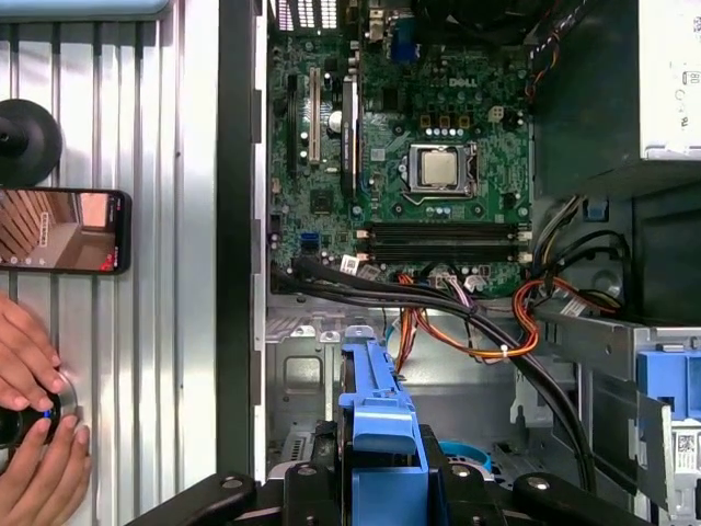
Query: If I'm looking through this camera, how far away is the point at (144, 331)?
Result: 0.415 m
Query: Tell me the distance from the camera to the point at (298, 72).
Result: 0.403 m
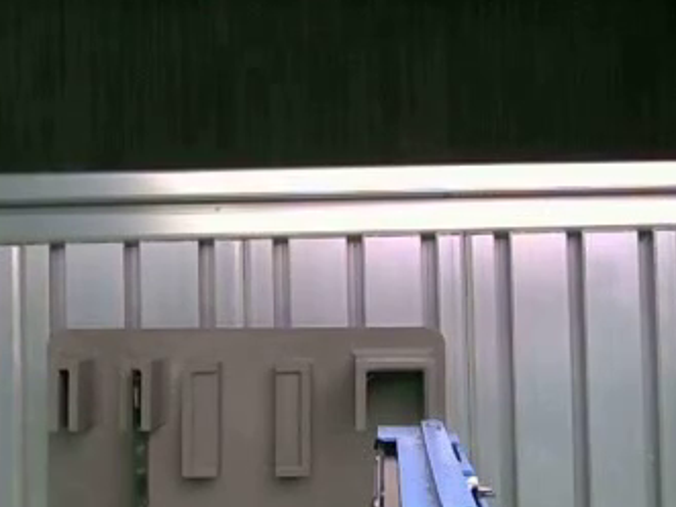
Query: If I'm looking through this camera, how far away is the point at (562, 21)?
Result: 1.243 m
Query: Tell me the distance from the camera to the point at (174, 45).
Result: 1.261 m
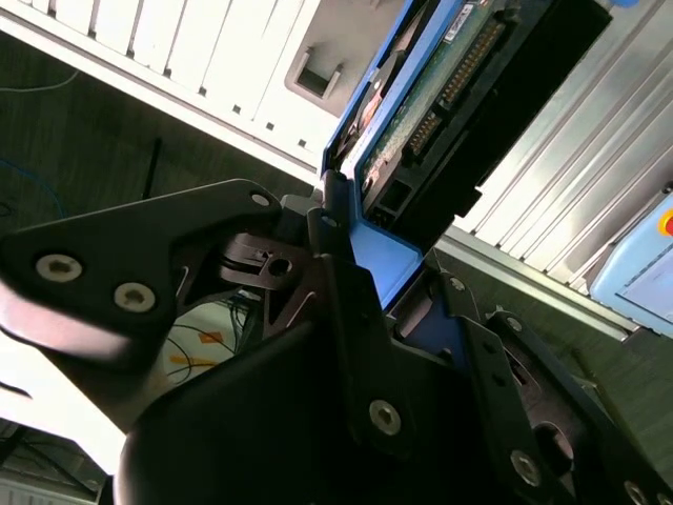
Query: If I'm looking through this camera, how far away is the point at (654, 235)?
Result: 0.464 m
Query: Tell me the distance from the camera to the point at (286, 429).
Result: 0.065 m
